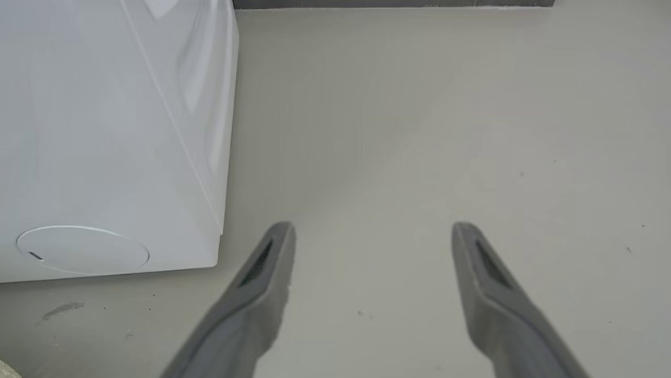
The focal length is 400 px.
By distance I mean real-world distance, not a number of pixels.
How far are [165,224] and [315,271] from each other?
0.189 meters

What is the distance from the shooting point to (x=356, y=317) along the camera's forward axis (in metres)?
0.461

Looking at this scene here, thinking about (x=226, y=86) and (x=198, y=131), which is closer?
(x=198, y=131)

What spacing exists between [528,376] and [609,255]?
1.826ft

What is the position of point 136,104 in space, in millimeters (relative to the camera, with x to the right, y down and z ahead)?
(-134, -57, 279)

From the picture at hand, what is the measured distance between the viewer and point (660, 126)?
2.144 feet

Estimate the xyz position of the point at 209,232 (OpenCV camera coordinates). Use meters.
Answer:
(-0.135, 0.047, 0.435)

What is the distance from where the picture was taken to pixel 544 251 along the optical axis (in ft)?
1.672

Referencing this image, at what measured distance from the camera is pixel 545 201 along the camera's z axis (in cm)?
56.0

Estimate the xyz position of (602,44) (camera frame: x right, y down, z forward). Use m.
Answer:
(0.558, -0.304, 0.796)

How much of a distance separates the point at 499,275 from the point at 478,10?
0.917 metres

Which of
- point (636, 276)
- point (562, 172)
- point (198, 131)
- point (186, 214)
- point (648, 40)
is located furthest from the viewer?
point (648, 40)

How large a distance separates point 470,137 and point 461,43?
25.6 cm

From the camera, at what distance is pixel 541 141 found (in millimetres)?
631

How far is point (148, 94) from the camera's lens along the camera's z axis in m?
0.299

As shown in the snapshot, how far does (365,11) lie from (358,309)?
64.4 centimetres

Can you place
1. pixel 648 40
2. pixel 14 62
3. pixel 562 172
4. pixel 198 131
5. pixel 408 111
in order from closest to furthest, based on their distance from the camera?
pixel 14 62
pixel 198 131
pixel 562 172
pixel 408 111
pixel 648 40

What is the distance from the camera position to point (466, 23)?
2.717 feet

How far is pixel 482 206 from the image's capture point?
554 mm

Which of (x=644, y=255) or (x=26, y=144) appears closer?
(x=26, y=144)

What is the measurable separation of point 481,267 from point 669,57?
3.273ft

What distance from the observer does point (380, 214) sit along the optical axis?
1.796ft

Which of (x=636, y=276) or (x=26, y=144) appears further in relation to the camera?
(x=636, y=276)
